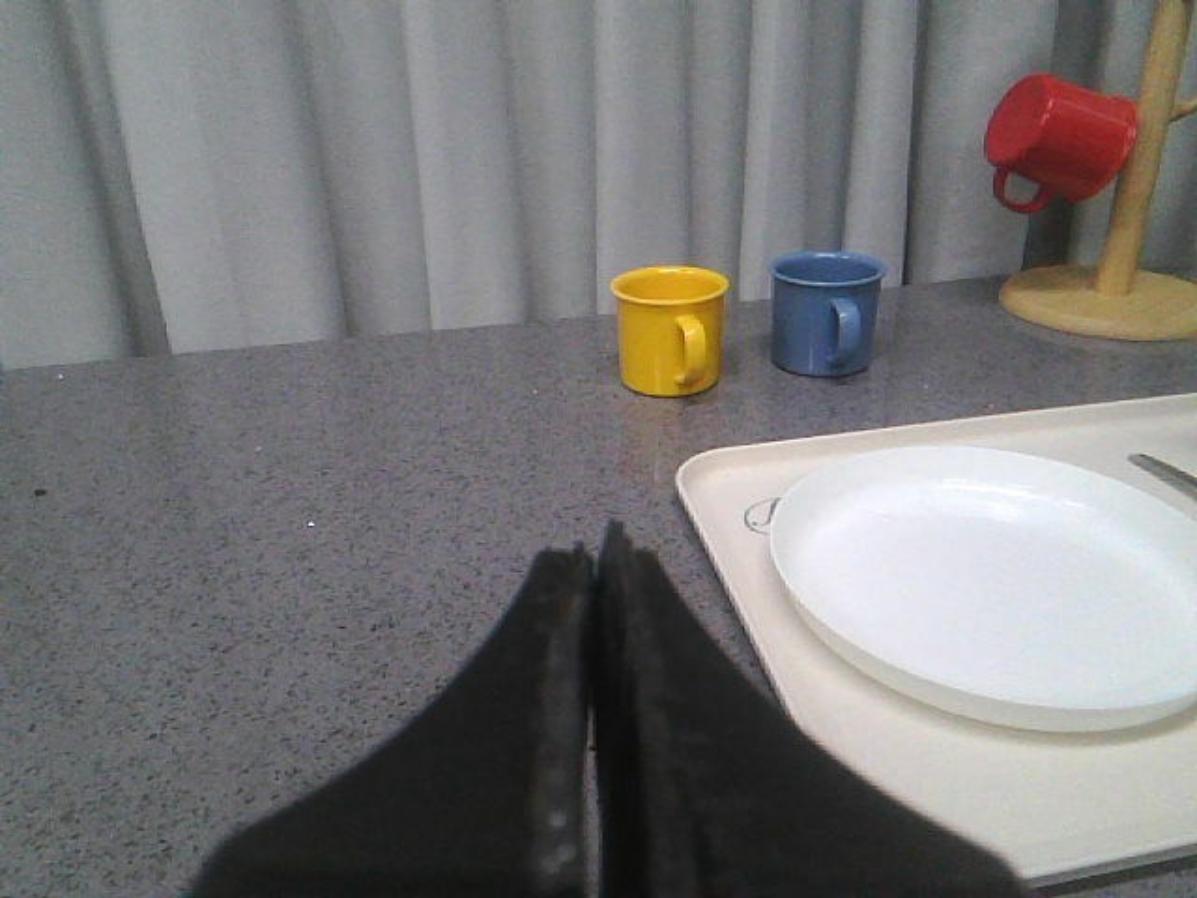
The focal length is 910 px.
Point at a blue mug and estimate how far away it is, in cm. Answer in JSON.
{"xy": [825, 290], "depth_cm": 58.2}
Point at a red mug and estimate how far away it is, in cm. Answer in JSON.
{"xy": [1061, 135], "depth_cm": 61.6}
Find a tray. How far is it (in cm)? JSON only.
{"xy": [1070, 805], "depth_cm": 29.0}
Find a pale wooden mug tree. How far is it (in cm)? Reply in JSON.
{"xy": [1119, 300], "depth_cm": 69.4}
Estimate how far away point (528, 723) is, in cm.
7.2
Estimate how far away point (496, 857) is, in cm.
5.5
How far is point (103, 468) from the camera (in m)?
0.53
